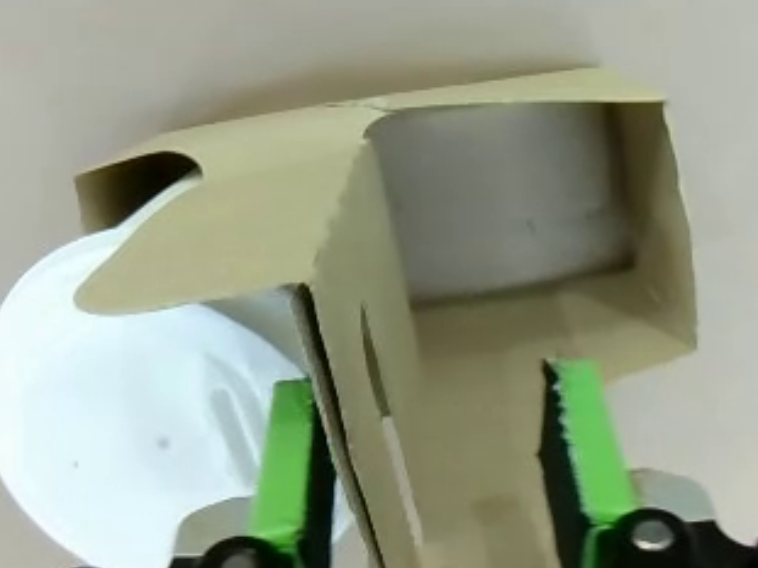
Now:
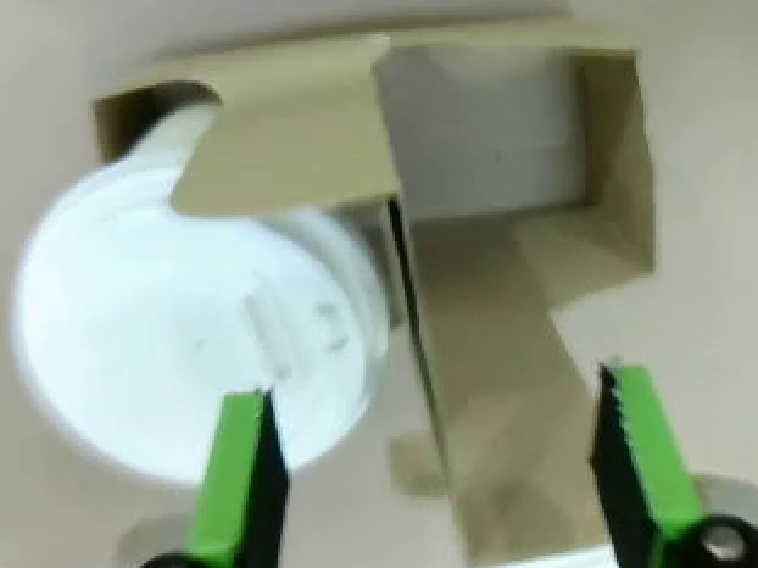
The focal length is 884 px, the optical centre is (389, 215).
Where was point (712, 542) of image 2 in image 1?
on the gripper
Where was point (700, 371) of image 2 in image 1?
out of view
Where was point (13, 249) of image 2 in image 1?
out of view
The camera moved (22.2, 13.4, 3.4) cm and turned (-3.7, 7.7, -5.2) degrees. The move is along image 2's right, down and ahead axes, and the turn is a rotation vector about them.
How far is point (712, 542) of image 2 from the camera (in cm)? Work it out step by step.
Same point in image 1: it moves with the camera, so can't triangulate
Depth by eye: about 9.9 cm
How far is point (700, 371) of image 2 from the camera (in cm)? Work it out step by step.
Same point in image 1: out of view, so can't triangulate
Depth by eye: about 42.4 cm
